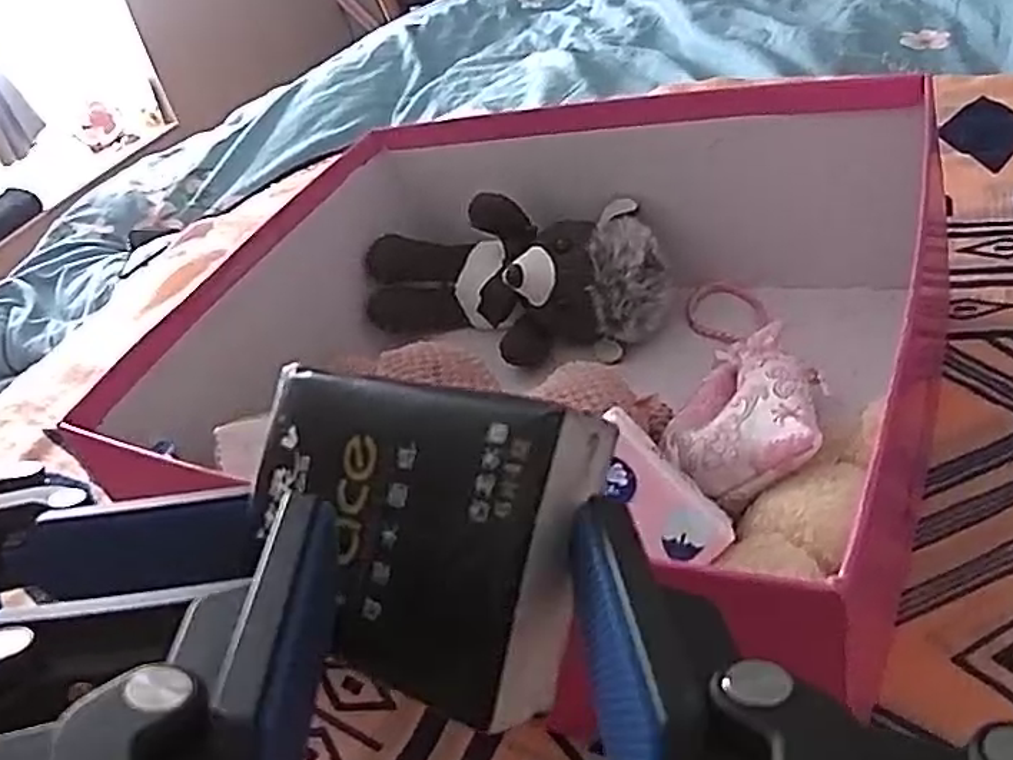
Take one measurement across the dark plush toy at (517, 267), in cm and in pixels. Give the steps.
True size ≈ 7.6 cm
Endpoints: (513, 365), (520, 208)
Apparent size = √((520 − 513)² + (365 − 208)²) = 157 px
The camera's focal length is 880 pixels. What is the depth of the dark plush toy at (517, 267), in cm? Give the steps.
Distance = focal length × true size / apparent size = 880 × 7.6 / 157 = 42.6 cm
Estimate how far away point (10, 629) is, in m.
0.111
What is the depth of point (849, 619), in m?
0.154
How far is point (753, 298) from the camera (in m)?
0.395
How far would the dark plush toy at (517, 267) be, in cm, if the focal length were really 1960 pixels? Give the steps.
Distance = focal length × true size / apparent size = 1960 × 7.6 / 157 = 94.9 cm
